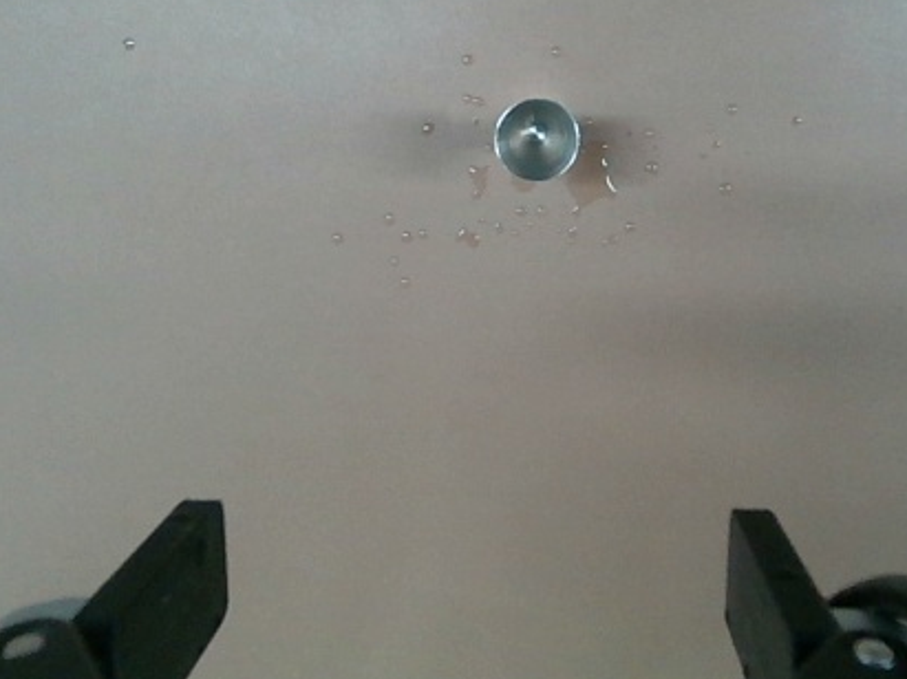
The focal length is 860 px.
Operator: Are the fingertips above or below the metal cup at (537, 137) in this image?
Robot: Below.
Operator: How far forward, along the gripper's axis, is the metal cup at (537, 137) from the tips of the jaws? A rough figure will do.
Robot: 347 millimeters.
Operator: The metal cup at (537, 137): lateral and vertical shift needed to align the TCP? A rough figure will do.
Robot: 13 millimeters right; 85 millimeters up.
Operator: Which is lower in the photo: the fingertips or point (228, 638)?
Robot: Point (228, 638).
